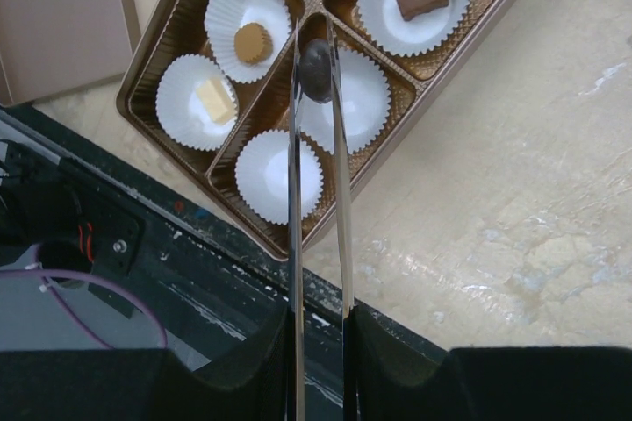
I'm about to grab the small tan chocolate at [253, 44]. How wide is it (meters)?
approx. 0.031 m
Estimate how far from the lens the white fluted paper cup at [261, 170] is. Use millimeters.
approx. 317 mm
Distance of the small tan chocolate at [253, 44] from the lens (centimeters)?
approx. 30.2 cm
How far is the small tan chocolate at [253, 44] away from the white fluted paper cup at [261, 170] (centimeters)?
approx. 10.0 cm
